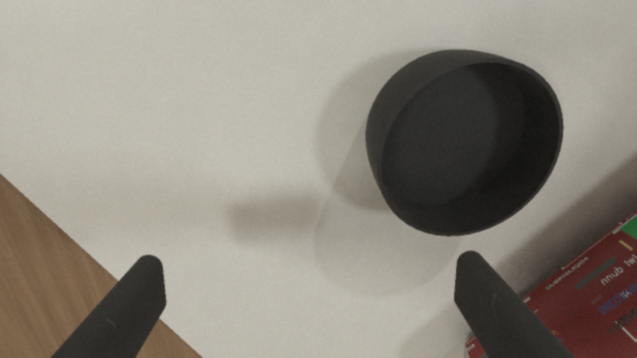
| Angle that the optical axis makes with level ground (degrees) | 62 |
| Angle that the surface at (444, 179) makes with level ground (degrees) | 0 |
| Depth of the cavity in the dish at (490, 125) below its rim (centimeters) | 2 |
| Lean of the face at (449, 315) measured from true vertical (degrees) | 90 |
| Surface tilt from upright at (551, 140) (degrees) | 1 |
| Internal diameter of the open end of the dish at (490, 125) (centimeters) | 6 |
